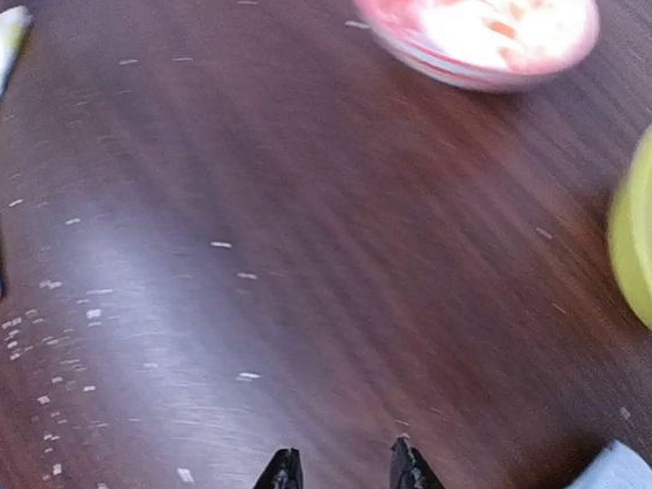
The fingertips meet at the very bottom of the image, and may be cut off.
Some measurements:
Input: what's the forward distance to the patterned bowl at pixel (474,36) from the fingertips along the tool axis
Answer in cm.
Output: Approx. 15.4 cm.
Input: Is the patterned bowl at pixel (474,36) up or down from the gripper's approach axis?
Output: It's up.
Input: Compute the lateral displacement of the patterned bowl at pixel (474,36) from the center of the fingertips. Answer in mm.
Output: Looks like 72 mm to the right.
